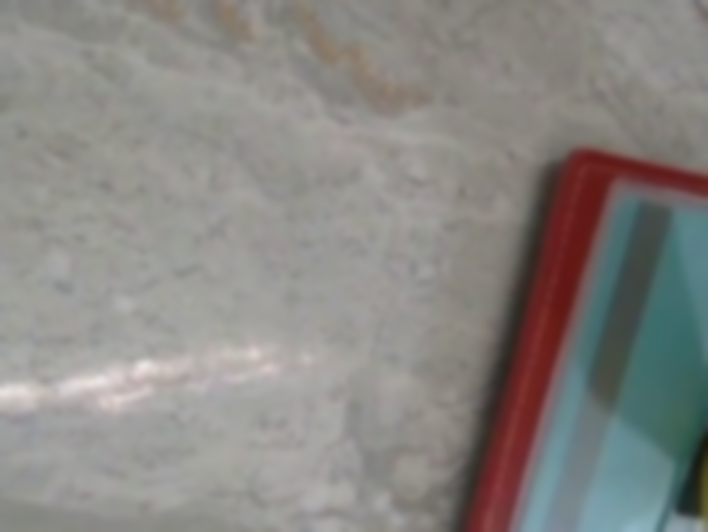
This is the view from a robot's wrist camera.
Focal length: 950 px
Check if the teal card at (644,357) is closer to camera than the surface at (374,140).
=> No.
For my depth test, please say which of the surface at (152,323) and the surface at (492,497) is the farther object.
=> The surface at (492,497).
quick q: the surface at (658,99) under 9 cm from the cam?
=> No.
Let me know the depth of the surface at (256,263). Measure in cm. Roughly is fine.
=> 17 cm.
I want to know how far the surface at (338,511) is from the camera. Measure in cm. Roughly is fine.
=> 20 cm.
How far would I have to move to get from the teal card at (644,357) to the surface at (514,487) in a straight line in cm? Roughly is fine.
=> 4 cm.
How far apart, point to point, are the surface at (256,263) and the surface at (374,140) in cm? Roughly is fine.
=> 3 cm.
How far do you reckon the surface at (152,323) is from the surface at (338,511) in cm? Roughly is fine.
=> 6 cm.
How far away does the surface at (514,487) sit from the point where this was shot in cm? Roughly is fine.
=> 21 cm.
